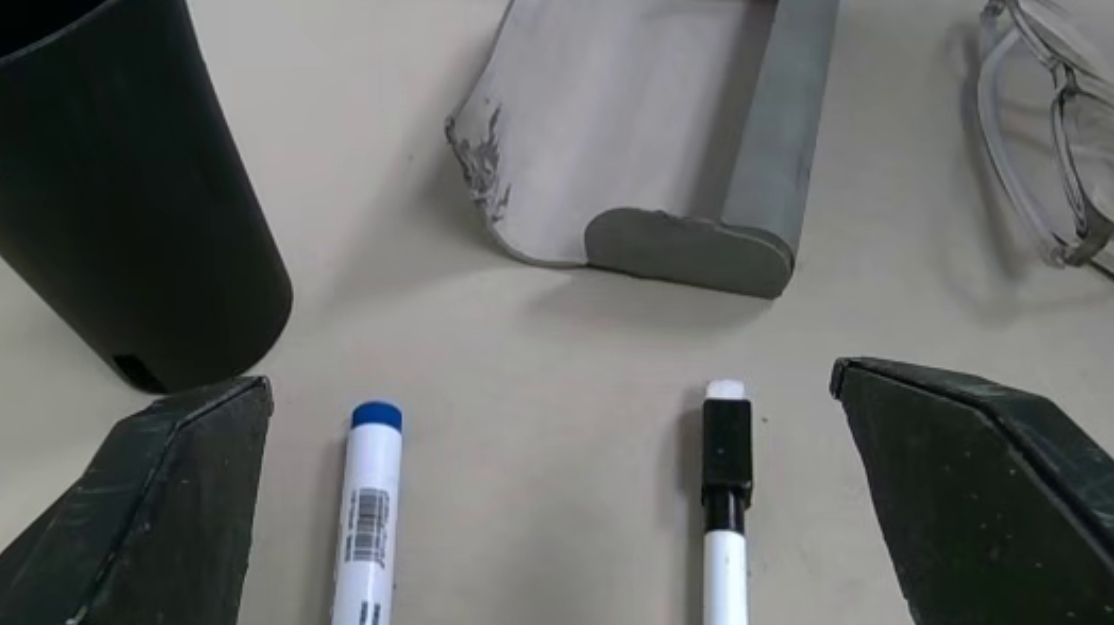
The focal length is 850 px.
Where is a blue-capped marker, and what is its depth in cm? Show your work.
Location: (362, 558)
Edges: (338, 570), (393, 574)
Apparent span = sqrt((393 - 338)^2 + (574 - 570)^2) = 55 px
True span ≈ 1.2 cm
Distance from the camera = focal length * true span / apparent span = 850 * 1.2 / 55 = 18.5 cm
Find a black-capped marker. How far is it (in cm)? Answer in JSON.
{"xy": [719, 558], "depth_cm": 17.3}
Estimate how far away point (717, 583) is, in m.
0.170
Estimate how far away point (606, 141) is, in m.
0.269
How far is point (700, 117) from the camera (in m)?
0.270
